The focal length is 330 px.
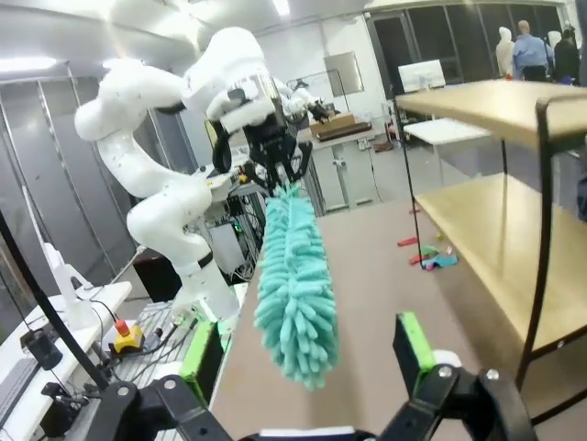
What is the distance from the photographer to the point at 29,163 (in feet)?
8.560

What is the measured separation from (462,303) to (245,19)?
513.9 cm

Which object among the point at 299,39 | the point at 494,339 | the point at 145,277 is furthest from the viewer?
the point at 299,39

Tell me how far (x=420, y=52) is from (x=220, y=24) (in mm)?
3916

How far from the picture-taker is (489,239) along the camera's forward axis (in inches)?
14.83

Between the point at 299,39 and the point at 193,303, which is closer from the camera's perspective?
the point at 193,303

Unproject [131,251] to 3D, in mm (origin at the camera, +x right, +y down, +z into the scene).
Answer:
(-2376, 310, 4471)

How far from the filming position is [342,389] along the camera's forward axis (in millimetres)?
435

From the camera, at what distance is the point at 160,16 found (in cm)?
289.3

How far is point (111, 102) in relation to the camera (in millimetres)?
669

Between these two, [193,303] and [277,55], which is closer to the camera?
[193,303]

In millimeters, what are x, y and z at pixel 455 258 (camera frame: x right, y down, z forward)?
(335, 58, 623)

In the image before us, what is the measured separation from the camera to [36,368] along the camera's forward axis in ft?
2.247

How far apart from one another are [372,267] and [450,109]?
0.454 metres

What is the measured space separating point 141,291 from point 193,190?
2.865m

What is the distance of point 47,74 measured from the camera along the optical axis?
2.648 metres

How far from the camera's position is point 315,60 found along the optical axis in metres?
5.403

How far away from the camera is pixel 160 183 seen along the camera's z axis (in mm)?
811

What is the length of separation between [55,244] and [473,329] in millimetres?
3812

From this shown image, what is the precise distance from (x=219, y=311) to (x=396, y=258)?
1.654ft

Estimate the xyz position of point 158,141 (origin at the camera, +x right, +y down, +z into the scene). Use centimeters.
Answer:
(-234.3, -155.1, 528.7)

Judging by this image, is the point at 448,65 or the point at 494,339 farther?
the point at 448,65

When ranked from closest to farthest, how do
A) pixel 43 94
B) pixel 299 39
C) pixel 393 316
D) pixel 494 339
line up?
1. pixel 494 339
2. pixel 393 316
3. pixel 43 94
4. pixel 299 39
